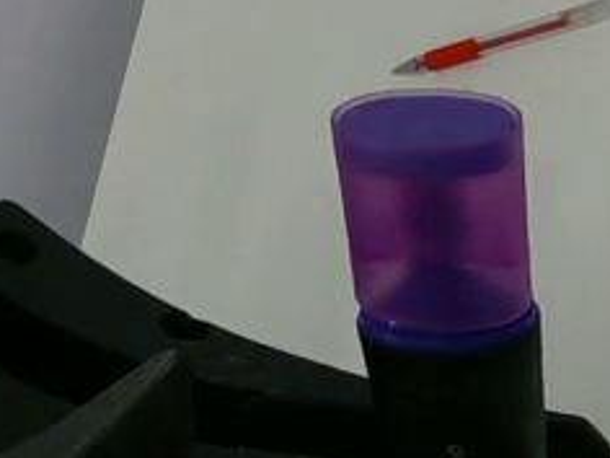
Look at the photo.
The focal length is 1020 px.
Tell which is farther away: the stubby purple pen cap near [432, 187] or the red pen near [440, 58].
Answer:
the red pen
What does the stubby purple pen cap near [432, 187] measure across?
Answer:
1.0 inches
